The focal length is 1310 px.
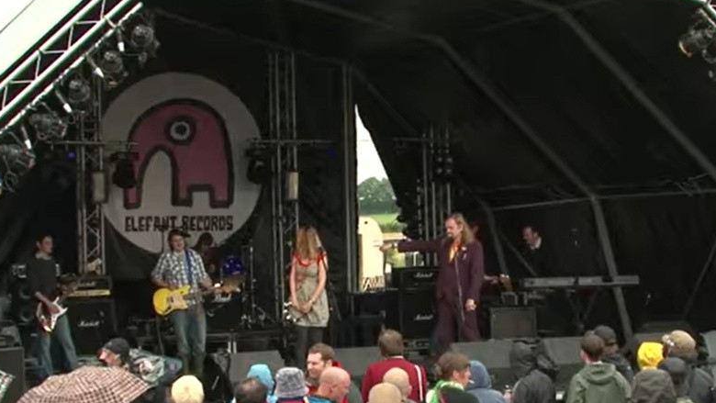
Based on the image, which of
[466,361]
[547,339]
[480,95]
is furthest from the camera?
[480,95]

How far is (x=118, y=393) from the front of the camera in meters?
6.46

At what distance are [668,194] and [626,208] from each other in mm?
739

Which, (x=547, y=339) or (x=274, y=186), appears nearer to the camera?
(x=547, y=339)

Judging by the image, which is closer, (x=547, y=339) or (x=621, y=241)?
(x=547, y=339)

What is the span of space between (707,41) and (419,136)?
5.66 meters

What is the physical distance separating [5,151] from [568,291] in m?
7.54

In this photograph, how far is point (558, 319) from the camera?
16299 millimetres

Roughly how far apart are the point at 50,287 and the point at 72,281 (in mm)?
966

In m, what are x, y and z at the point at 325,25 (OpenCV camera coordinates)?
(-0.39, -2.07, 15.57)

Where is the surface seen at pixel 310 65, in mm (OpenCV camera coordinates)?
(-620, -1775, 17257)

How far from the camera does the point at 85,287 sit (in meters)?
14.7

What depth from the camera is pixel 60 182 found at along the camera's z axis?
15.6 meters

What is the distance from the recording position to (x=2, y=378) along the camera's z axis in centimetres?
651

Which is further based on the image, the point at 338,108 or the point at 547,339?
the point at 338,108

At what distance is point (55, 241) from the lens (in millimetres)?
15513

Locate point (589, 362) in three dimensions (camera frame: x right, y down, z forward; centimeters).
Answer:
(153, 106, 877)

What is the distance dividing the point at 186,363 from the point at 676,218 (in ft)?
20.1

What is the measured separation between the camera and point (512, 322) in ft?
49.0

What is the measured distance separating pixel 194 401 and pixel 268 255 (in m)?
10.5

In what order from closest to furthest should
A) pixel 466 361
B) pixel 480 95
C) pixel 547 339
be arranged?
pixel 466 361 → pixel 547 339 → pixel 480 95

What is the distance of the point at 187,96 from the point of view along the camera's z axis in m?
16.6

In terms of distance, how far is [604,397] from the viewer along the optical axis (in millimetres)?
8660
